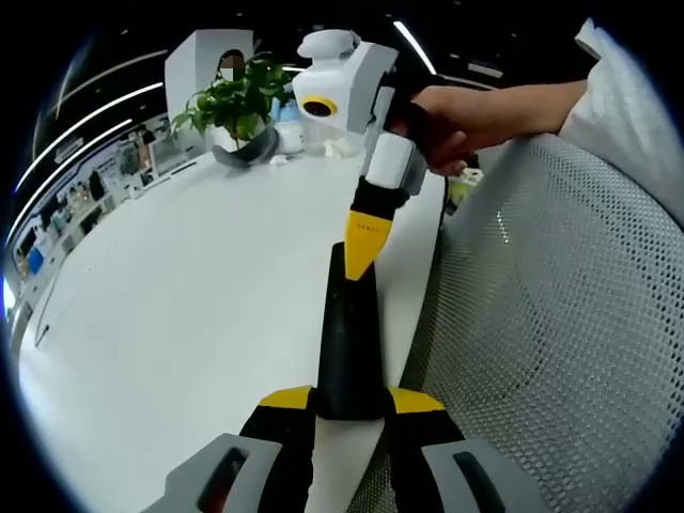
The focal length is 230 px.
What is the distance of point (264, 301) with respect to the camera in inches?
6.84

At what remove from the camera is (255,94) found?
38.6 cm

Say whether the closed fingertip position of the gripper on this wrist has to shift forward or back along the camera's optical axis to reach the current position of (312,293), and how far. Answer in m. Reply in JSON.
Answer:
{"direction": "forward", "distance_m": 0.056}

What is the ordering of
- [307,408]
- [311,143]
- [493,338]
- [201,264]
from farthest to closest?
[311,143] → [201,264] → [493,338] → [307,408]

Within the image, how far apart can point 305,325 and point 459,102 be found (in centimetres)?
20.1

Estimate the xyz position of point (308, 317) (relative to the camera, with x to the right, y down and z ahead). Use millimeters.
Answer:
(-34, 32, 163)

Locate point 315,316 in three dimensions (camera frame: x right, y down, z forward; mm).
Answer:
(-28, 31, 164)

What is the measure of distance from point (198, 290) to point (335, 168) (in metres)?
0.34

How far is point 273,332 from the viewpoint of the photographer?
153 millimetres

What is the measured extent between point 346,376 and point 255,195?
33.0 cm

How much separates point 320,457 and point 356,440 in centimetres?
2.3

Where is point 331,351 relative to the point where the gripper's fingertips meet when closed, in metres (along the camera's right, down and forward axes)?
(-0.011, -0.005, 0.006)

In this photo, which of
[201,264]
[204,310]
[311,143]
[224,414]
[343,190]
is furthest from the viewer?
[311,143]

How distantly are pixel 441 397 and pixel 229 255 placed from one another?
0.778ft

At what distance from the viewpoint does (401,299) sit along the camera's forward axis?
0.17 m

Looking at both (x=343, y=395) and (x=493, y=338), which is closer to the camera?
(x=343, y=395)

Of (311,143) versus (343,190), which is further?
(311,143)

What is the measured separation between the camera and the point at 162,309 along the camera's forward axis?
0.537 feet

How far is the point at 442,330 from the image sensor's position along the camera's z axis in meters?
0.17

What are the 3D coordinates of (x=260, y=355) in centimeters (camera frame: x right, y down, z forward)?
(-6.4, 5.5, 13.9)

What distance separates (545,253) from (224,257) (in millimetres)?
290

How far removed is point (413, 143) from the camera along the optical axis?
0.11m

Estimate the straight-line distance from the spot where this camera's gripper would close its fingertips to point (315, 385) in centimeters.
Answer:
2.7

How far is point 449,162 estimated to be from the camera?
154 millimetres

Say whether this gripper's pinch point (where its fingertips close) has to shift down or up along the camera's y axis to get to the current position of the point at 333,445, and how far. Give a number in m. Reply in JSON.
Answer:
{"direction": "down", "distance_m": 0.043}

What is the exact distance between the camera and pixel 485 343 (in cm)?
13.3

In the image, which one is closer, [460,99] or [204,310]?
[460,99]
